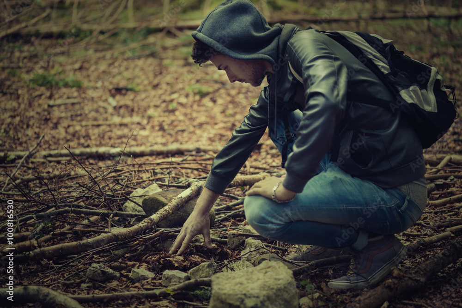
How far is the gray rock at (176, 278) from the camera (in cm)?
212.3
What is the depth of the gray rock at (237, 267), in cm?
231.4
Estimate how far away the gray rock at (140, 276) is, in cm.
220.7
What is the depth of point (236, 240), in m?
2.57
